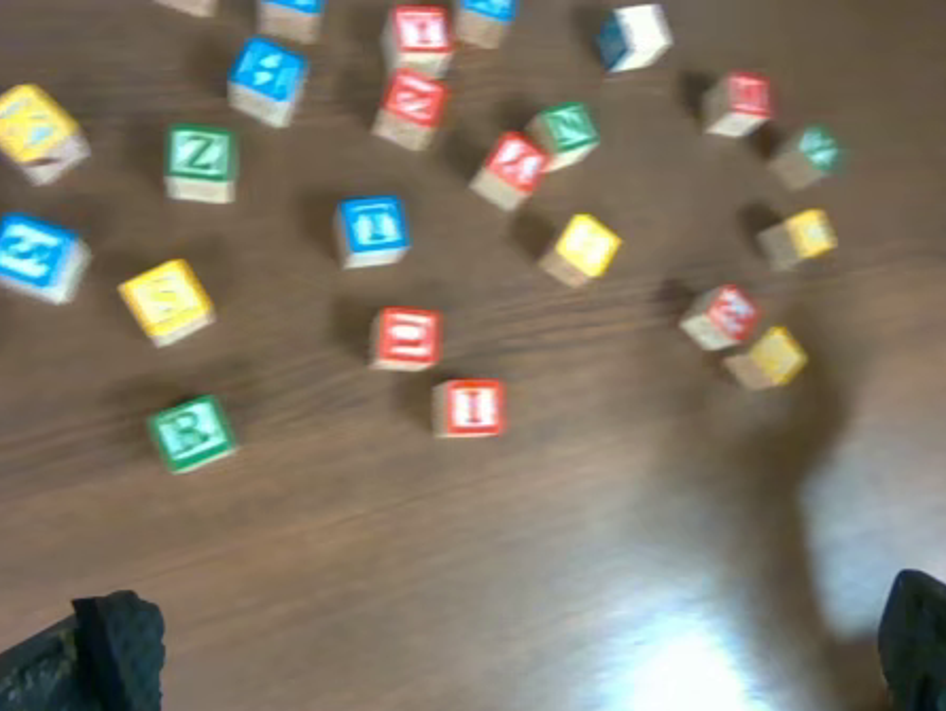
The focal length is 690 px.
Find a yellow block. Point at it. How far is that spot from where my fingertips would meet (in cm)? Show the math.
Where the fingertips would meet: pixel (492, 627), depth ≈ 9.5 cm
Yellow block: pixel (24, 119), depth ≈ 33.3 cm
Ahead = object depth − fingertip depth = 33.3 − 9.5 = 23.8 cm
Right of the fingertips ≈ -23.1 cm
Down from the fingertips ≈ -16.2 cm
Distance = √(ahead² + right² + down²) = √(23.8² + (-23.1)² + (-16.2)²) = 36.9 cm
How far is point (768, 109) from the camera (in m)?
0.533
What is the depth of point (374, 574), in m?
0.390
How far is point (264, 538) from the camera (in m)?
0.373
